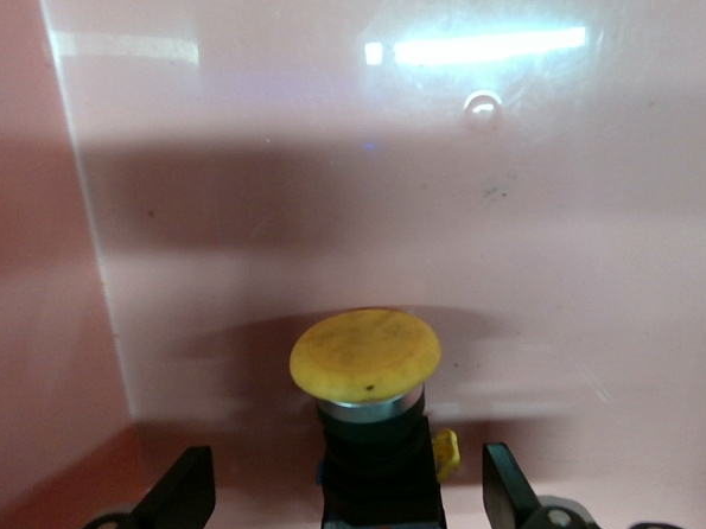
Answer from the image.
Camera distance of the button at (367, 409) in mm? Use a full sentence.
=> The distance between the lens and the button at (367, 409) is 118 mm.
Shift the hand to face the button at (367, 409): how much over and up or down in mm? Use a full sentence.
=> The lateral and vertical move bringing the gripper in line with the button at (367, 409) is 7 mm right and 33 mm up.
